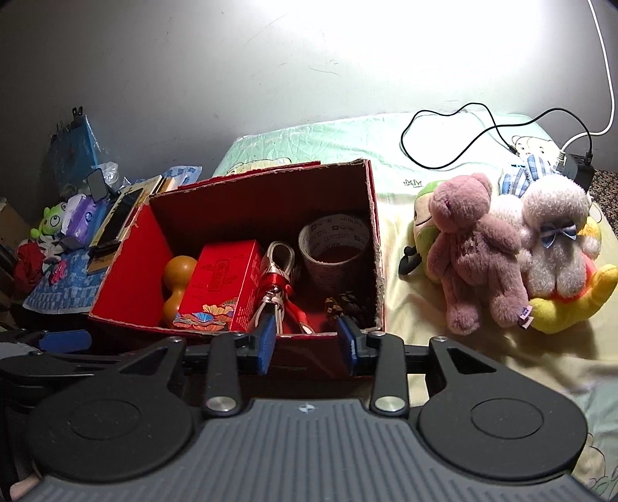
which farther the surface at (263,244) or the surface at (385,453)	The surface at (263,244)
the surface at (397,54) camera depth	0.479 m
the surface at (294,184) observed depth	0.316 m
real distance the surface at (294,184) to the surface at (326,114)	0.387 m
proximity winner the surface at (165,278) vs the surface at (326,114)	The surface at (165,278)
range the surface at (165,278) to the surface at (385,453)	0.374 m
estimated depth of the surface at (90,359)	0.113 m
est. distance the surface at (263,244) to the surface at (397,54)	0.480 m
